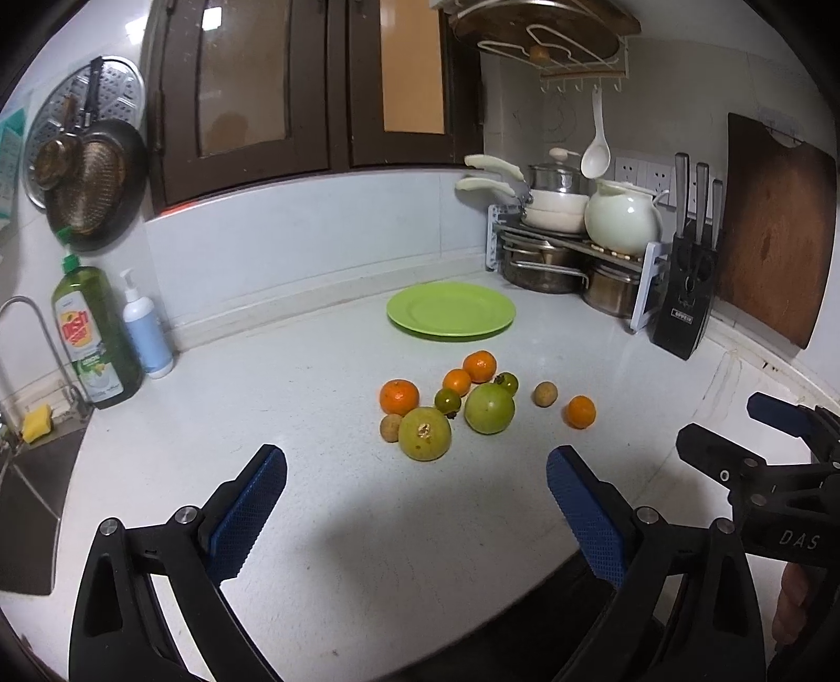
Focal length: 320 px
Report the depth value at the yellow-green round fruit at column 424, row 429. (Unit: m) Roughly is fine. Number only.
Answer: 0.27
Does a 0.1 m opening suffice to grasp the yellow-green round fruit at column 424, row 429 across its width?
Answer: yes
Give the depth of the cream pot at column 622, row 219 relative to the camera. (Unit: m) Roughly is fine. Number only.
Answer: 0.42
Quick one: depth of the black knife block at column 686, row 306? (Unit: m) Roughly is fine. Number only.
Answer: 0.39
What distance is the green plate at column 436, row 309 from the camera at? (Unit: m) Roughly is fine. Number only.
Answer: 0.56
